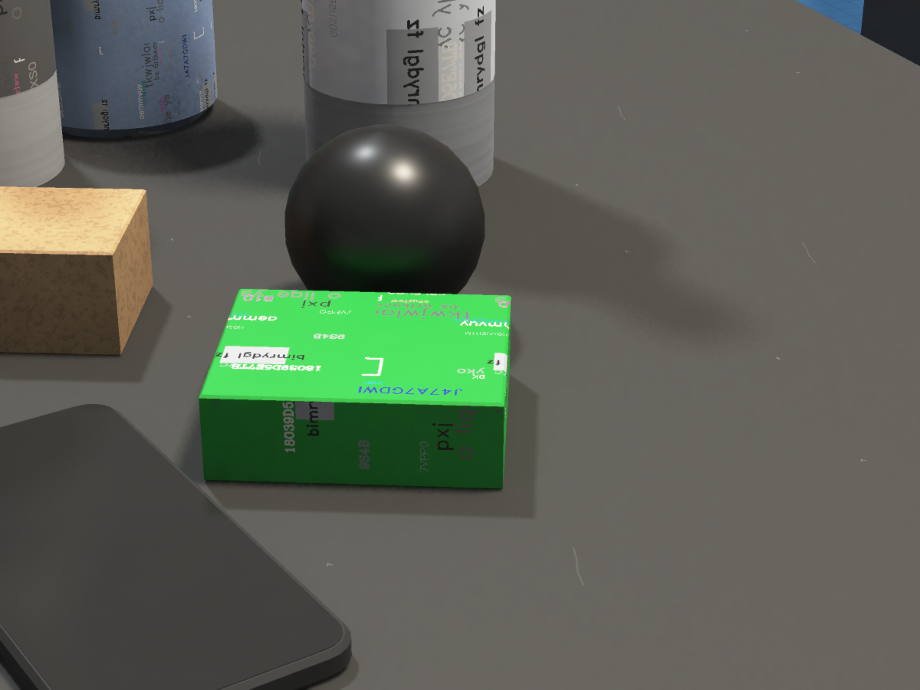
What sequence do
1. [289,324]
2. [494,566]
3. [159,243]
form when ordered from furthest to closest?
[159,243], [289,324], [494,566]

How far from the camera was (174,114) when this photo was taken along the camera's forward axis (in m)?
0.799

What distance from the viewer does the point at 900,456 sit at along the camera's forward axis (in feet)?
1.830

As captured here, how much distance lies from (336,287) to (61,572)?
15.7 centimetres

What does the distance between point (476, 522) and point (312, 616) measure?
0.071 meters

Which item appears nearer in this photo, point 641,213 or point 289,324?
point 289,324

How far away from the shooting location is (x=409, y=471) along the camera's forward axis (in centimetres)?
53.8

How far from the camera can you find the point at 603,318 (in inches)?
25.27

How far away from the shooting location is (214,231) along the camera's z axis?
0.709m

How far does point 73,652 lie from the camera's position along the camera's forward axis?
0.454 meters

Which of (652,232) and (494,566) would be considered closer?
(494,566)

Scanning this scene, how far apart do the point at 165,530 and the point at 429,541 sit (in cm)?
7.1

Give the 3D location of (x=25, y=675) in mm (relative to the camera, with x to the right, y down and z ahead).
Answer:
(-104, 79, 450)

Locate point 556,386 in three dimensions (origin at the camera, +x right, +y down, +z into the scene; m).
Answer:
(0.031, 0.013, 0.597)

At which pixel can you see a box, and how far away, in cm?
[359, 389], 53.4 cm

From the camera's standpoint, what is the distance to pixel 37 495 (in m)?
0.520

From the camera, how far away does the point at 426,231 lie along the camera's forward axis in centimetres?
59.8

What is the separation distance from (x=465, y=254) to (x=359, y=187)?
1.65 inches
